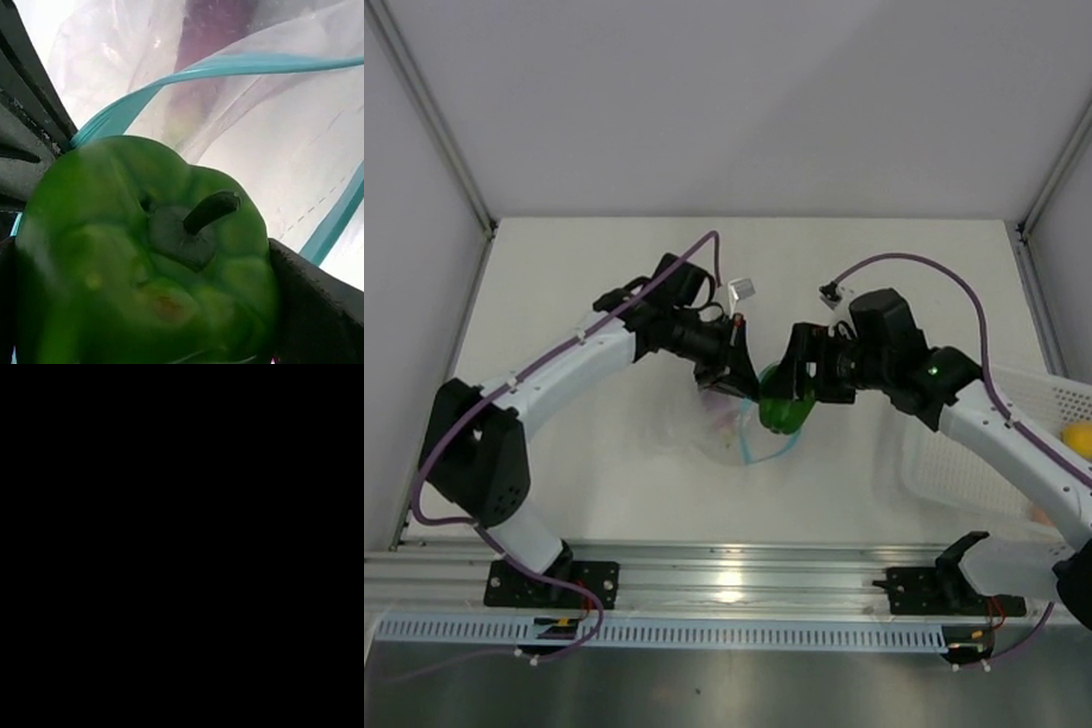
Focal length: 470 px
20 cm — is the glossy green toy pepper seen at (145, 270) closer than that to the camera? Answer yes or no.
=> Yes.
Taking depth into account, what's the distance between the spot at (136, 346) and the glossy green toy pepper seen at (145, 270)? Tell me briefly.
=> 1.9 cm or so.
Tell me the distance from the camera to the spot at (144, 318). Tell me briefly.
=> It's roughly 10.9 cm from the lens.
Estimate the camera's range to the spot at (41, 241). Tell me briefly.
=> Looks like 12.2 cm.
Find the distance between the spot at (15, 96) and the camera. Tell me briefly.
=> I'd say 13.4 cm.
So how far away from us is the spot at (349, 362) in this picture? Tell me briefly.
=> Roughly 9.2 cm.
